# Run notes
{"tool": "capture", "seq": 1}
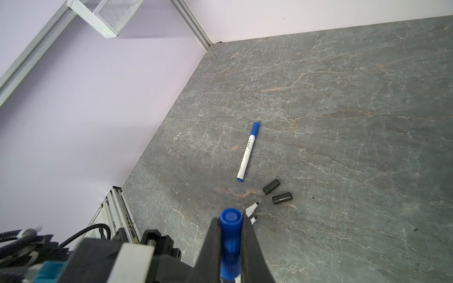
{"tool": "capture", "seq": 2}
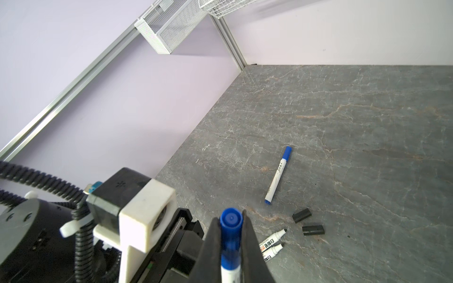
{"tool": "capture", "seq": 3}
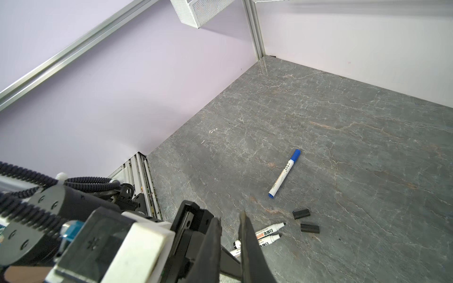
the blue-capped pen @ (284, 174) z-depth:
39.8 centimeters.
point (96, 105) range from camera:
54.2 centimeters.
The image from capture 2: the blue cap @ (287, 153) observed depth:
38.9 centimeters.
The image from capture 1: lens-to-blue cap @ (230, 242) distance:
8.5 centimeters.
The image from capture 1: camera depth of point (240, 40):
61.1 centimeters.
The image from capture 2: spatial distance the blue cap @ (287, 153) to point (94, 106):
63.2 centimeters.
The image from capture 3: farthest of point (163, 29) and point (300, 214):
Point (163, 29).
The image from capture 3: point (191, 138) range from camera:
63.2 centimeters.
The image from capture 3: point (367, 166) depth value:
35.0 centimeters.
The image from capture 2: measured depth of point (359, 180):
29.2 centimeters.
